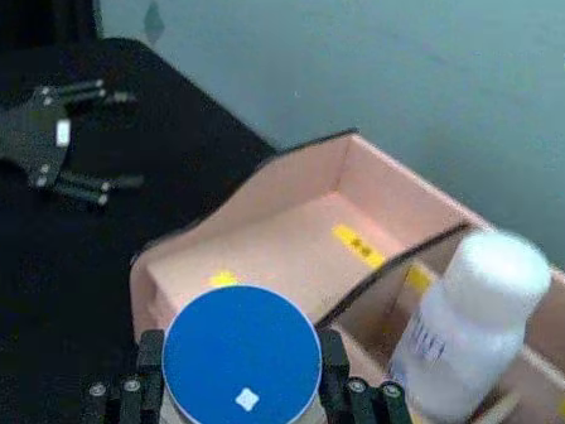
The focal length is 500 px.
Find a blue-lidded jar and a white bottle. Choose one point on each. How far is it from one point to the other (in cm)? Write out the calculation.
Blue-lidded jar: at (242, 360), depth: about 14.8 cm
White bottle: at (467, 324), depth: about 20.7 cm
Gap across the image: about 9.8 cm
Depth gap = 20.7 - 14.8 = 5.9 cm
Straight-line distance = sqrt(gap across the image^2 + depth gap^2) = sqrt(9.8^2 + 5.9^2) = 11.4 cm
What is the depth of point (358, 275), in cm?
33.5
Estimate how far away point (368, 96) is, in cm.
47.1
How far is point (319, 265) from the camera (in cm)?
34.0
